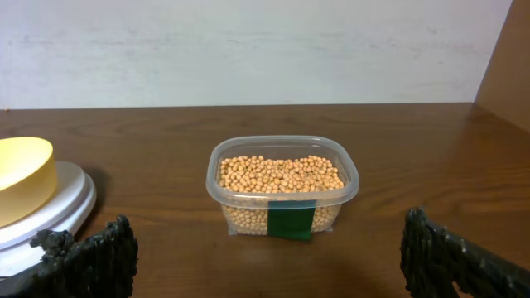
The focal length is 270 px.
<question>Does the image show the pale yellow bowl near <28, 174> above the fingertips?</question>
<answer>Yes</answer>
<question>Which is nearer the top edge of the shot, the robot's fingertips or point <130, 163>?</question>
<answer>Point <130, 163></answer>
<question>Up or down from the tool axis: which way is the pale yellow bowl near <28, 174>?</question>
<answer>down</answer>
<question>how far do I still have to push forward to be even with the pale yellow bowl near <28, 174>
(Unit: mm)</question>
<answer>149</answer>
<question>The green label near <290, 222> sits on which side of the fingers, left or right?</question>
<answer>right</answer>
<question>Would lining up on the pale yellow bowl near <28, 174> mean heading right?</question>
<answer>No</answer>
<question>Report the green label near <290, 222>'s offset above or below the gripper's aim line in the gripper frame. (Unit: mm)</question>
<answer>down by 110</answer>
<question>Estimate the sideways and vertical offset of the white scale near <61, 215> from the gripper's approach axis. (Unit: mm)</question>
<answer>left by 214, down by 112</answer>
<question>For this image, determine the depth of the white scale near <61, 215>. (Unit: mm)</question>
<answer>282</answer>
